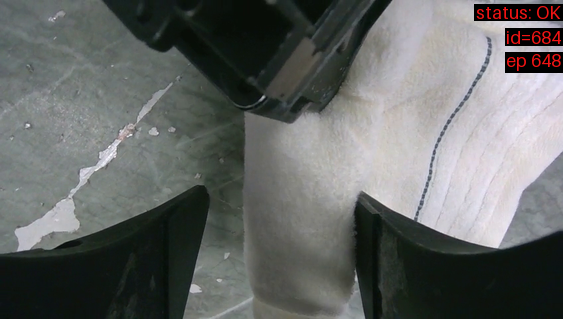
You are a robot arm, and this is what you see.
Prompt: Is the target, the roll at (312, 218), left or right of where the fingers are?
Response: right

